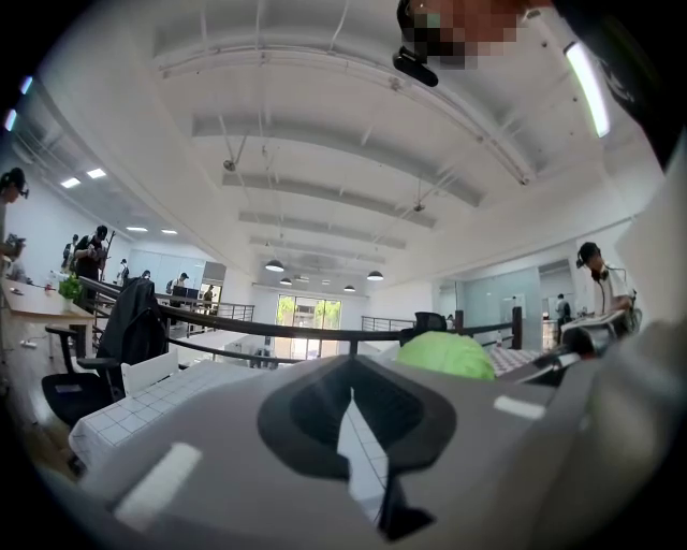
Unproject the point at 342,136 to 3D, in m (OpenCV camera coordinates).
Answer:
(-0.045, -2.114, 2.025)

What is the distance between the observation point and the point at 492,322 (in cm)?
357.9

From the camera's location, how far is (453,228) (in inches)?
141.16

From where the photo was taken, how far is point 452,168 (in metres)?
2.22

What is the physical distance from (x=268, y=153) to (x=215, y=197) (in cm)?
170.0

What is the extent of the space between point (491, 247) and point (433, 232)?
1700 millimetres

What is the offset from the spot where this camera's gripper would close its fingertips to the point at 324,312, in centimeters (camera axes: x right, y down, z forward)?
(-78.2, 128.7, 568.0)

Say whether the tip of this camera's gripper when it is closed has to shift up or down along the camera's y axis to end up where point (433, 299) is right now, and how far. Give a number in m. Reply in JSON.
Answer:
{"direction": "down", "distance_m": 0.609}

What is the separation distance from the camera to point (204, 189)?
242.6cm

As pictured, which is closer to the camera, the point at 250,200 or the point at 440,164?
the point at 440,164

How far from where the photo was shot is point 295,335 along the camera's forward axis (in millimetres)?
1011

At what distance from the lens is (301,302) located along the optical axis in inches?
226.75

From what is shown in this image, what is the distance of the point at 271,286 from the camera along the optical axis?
225.01 inches

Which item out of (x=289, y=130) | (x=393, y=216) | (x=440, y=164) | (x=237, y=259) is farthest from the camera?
(x=237, y=259)

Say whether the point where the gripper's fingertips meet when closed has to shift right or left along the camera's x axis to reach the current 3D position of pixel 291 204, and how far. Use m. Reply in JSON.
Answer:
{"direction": "left", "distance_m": 1.330}

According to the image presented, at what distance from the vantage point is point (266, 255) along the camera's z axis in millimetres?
5676

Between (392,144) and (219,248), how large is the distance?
4.40 meters

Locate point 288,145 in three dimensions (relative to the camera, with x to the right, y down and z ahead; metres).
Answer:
(-0.962, -2.171, 2.190)

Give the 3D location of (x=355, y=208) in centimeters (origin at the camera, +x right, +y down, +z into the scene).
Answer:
(23.5, -158.1, 367.3)

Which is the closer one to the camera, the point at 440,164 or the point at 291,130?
the point at 291,130

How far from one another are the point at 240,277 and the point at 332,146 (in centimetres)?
493.4

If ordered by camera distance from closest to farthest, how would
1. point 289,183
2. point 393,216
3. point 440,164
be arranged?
1. point 440,164
2. point 289,183
3. point 393,216

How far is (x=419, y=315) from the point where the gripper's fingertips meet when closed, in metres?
1.14

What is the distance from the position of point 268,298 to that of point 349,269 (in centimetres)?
324.4

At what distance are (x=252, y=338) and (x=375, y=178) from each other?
20.689 ft

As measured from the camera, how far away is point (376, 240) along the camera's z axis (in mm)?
4728

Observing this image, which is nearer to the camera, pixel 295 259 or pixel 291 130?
pixel 291 130
